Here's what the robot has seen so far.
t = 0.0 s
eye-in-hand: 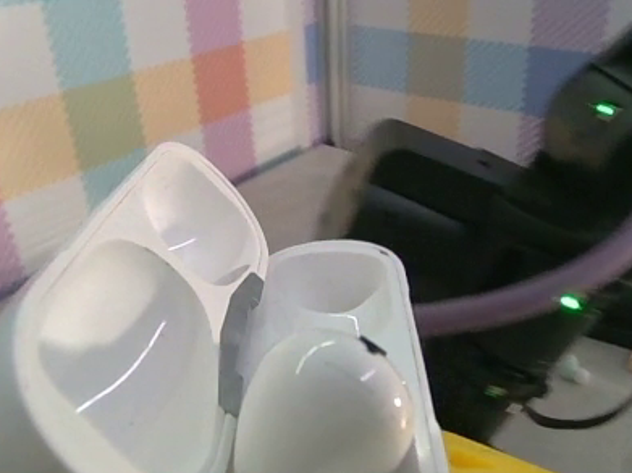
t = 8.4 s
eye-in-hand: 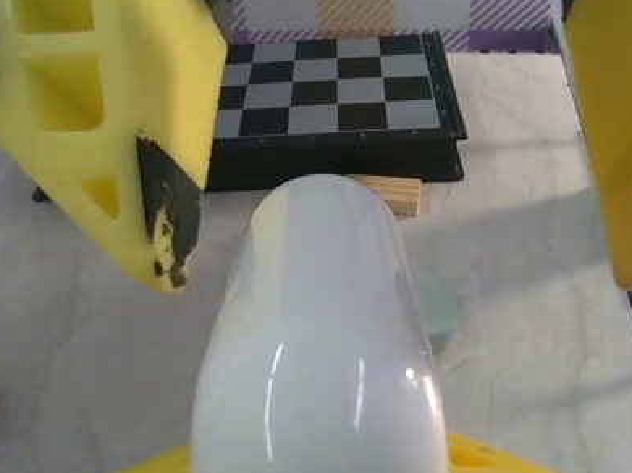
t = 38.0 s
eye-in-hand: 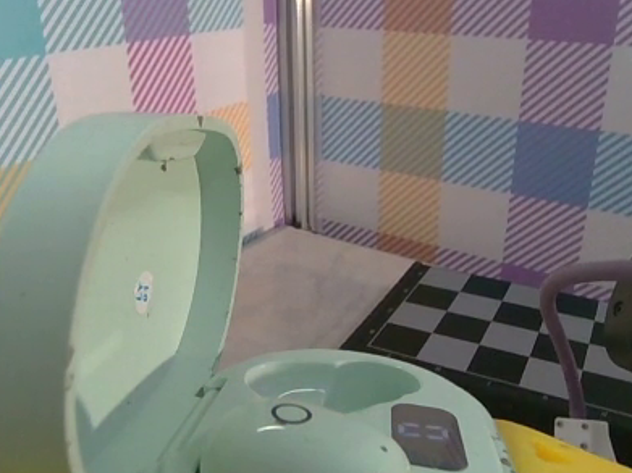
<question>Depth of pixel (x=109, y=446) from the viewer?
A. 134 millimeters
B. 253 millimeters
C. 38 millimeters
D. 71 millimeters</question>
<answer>D.</answer>
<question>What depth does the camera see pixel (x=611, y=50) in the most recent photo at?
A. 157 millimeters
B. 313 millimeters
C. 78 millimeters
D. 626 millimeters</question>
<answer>D.</answer>
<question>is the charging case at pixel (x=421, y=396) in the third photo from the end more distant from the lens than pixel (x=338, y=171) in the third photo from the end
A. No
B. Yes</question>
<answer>A.</answer>
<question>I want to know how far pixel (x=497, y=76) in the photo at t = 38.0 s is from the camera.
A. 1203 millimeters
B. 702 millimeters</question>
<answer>B.</answer>
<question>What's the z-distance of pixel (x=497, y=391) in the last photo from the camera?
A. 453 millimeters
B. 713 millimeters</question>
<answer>A.</answer>
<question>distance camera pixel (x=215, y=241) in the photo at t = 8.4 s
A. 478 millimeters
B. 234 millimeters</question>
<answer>A.</answer>
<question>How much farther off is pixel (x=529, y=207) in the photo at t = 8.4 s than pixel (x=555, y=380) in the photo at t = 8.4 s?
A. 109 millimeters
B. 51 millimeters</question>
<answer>A.</answer>
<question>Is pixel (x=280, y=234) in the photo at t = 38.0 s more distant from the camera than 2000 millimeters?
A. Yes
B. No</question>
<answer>B.</answer>
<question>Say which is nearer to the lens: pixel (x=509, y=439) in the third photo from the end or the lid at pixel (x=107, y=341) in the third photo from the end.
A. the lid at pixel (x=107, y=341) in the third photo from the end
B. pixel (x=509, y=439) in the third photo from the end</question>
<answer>A.</answer>
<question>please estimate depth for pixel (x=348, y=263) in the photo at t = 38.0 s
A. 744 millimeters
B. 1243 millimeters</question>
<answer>A.</answer>
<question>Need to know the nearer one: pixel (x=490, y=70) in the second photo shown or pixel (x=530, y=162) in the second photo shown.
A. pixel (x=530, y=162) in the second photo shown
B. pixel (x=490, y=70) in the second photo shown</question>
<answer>A.</answer>
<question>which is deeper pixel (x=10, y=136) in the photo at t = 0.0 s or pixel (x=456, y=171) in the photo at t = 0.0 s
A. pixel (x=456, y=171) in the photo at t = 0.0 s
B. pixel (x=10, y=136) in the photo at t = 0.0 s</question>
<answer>B.</answer>
